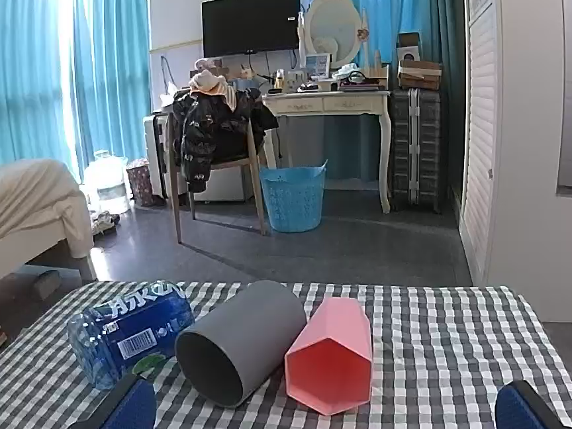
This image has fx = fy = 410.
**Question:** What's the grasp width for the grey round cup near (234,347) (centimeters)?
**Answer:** 6.8 cm, roughly.

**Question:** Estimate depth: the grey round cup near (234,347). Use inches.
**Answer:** That's 11.5 in.

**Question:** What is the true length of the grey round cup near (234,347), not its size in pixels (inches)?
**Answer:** 4.6 in end to end.

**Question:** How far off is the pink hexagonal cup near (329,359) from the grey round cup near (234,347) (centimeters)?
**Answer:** Close to 7.1 cm.

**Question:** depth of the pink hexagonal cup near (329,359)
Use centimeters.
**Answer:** Maybe 28.1 cm.

